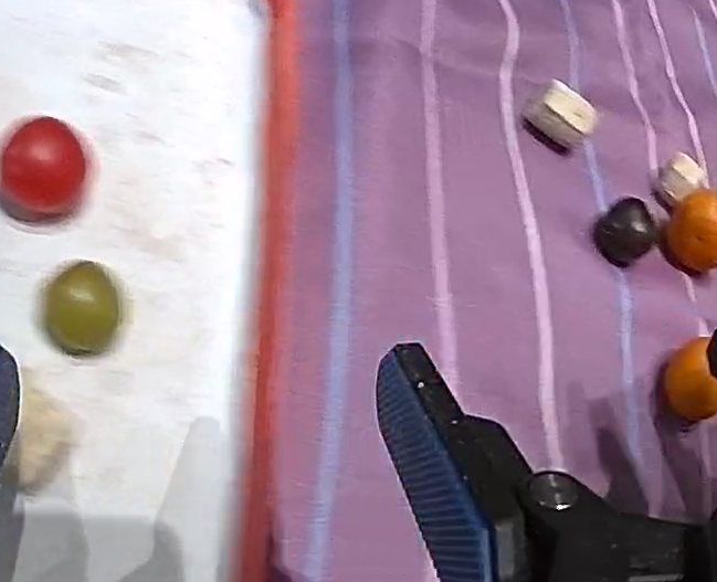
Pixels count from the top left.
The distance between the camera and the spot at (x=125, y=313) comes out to 21 cm.
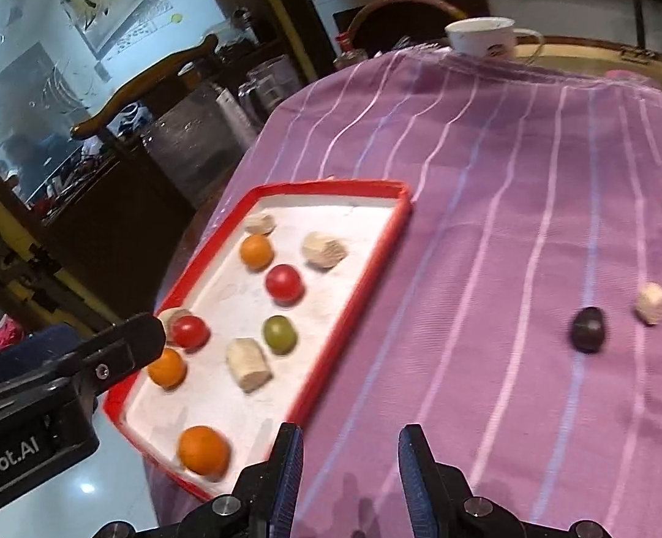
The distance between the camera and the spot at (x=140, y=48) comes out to 115 cm.
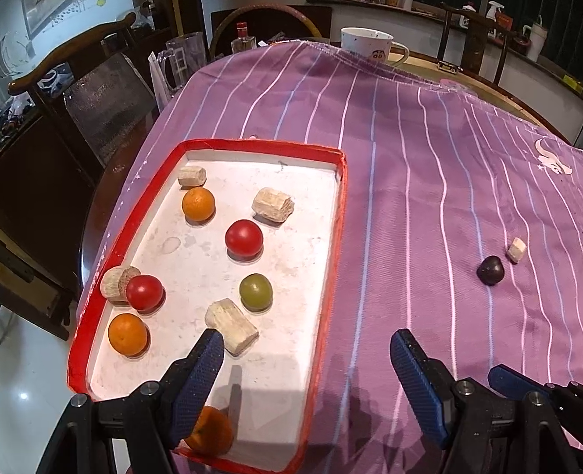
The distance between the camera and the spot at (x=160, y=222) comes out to 27 cm.
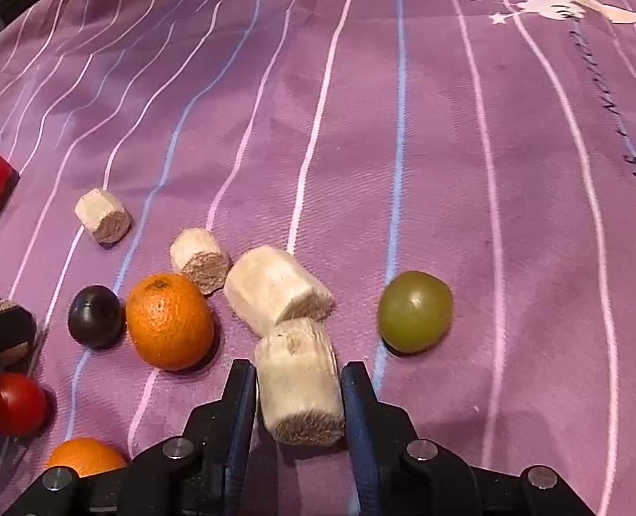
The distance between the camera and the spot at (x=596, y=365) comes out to 12 cm.
